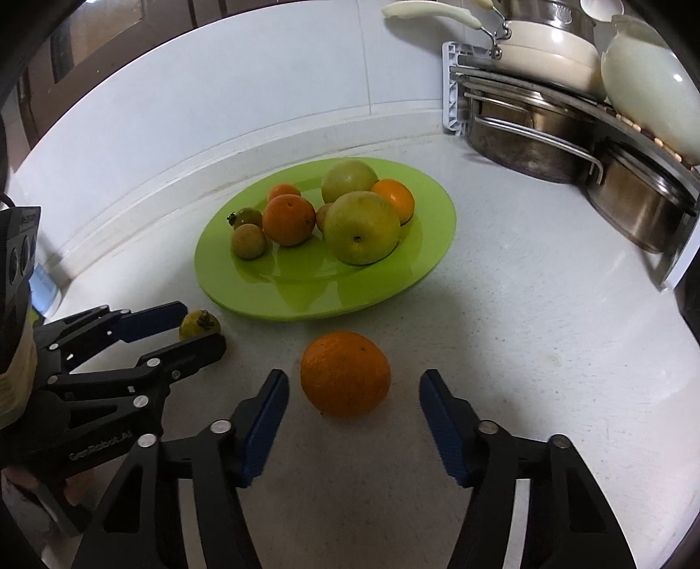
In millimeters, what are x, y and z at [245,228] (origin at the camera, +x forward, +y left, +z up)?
(190, 84, 55)

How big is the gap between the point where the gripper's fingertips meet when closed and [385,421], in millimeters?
27

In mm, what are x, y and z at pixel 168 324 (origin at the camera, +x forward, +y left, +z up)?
(154, 129, -16)

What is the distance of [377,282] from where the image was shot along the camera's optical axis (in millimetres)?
155

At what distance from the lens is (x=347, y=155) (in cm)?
33.3

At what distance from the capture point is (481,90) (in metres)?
0.228

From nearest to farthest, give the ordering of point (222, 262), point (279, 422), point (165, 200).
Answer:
1. point (279, 422)
2. point (222, 262)
3. point (165, 200)

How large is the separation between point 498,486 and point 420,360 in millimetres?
92

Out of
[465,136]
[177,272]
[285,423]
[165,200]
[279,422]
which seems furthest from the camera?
[465,136]

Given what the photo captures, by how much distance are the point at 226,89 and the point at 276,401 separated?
14.29 inches

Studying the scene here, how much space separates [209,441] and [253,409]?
21 mm

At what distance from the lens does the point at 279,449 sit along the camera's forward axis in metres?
0.116

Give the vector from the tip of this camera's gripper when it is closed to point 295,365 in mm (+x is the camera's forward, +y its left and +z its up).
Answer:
(17, 34, 0)

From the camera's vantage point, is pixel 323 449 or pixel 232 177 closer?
pixel 323 449

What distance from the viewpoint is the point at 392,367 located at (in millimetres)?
139

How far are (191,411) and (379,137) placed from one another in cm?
40.6

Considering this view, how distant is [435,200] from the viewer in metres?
0.203

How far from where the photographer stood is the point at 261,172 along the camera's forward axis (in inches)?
12.94

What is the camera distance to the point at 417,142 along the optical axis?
0.348 meters

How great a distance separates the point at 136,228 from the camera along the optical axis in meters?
0.294

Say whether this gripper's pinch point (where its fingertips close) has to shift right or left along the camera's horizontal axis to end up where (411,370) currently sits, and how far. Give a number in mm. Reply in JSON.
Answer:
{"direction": "right", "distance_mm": 29}

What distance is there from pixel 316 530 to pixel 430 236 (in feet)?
0.612

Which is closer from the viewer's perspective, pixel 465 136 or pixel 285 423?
pixel 285 423

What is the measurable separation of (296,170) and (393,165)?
0.107 meters

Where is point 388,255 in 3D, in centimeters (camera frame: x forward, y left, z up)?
(17.2, -2.2, 2.9)

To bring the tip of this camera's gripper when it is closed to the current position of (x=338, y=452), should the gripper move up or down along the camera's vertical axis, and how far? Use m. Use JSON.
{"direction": "down", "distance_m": 0.036}

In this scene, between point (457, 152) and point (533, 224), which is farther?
point (457, 152)
